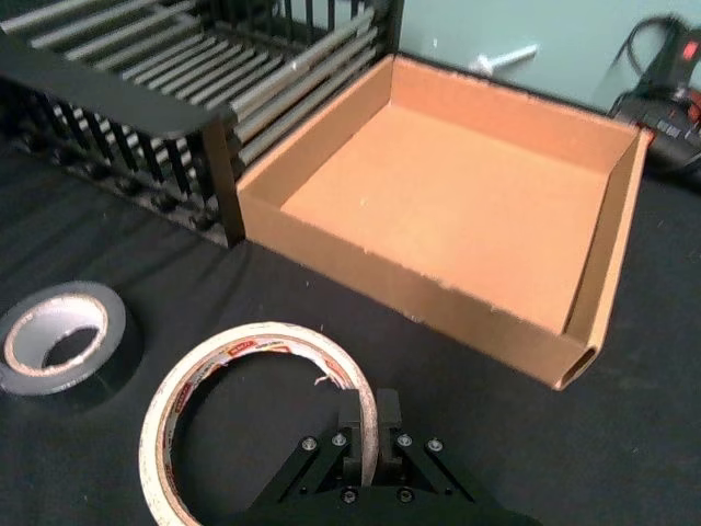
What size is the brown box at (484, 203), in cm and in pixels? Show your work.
Physical span: about 20.2 cm
Edges: (311, 119), (619, 270)
Span in the image = sqrt((619 - 311)^2 + (270 - 119)^2) = 343 px
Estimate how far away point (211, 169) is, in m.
0.217
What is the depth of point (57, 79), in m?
0.220
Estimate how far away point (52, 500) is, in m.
0.173
